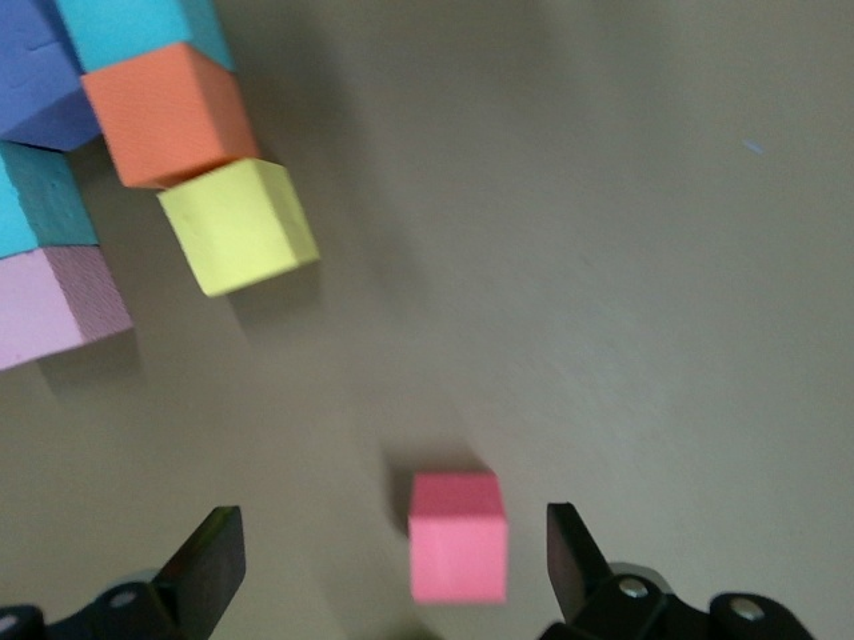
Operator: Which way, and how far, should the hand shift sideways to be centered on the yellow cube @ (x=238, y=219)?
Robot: left 4 in
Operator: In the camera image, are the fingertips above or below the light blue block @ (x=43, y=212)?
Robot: below
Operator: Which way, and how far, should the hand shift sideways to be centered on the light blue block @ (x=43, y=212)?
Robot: left 9 in
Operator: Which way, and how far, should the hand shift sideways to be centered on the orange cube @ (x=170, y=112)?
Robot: left 5 in
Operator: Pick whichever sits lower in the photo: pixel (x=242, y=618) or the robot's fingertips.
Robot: pixel (x=242, y=618)
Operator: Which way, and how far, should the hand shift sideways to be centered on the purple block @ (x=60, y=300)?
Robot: left 8 in
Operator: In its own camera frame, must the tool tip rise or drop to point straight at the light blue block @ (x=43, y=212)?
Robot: up
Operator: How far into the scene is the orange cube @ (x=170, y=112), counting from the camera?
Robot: about 11 in
